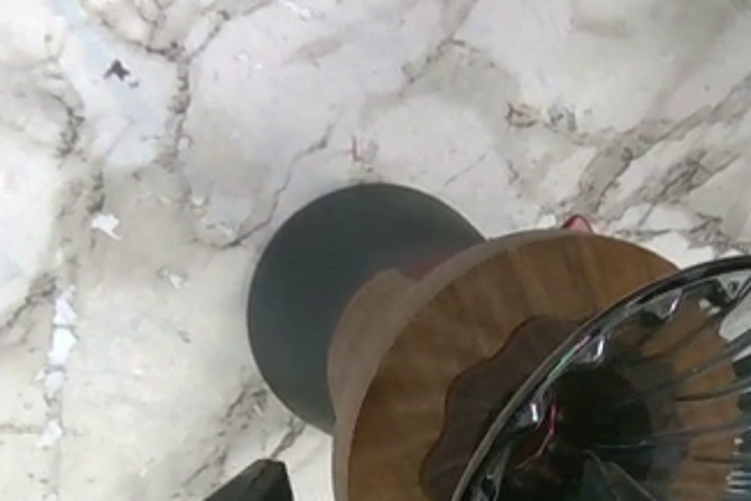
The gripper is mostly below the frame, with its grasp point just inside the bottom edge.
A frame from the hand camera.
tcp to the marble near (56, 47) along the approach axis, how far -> about 16.3 cm
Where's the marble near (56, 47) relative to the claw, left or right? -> left
